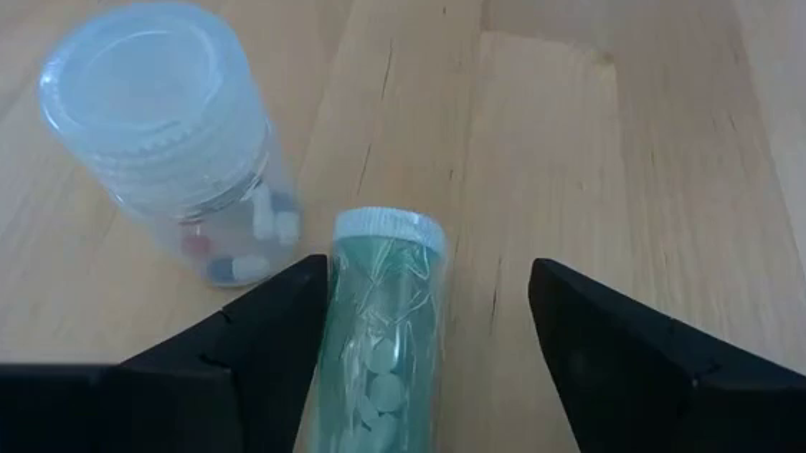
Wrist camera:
Vertically in the frame, which direction is the white lid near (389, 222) from the small whitish medicine bottle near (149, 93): down or up? Down
Moving left or right — which one takes the gripper away from the small whitish medicine bottle? Right
Direction check: does moving the white lid to the small whitish medicine bottle mean going left or right in the image? Left
